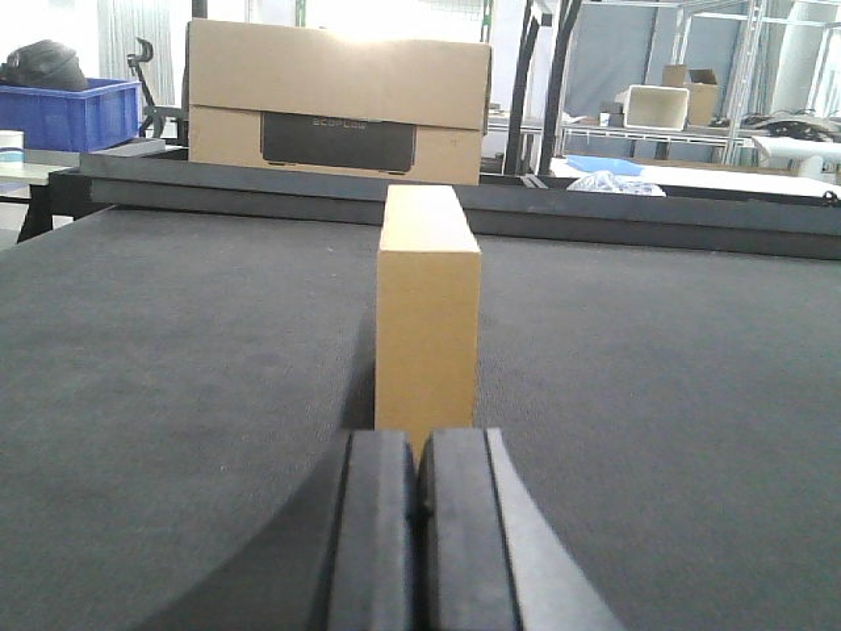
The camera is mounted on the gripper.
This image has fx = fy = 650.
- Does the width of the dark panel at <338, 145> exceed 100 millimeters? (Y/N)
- N.
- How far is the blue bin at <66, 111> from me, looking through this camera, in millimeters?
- 1609 millimeters.
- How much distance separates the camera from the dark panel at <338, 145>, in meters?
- 1.02 meters.
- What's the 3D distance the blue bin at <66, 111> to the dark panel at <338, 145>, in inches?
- 38 inches.
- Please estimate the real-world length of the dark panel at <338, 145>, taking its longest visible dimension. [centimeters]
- 24 centimeters.
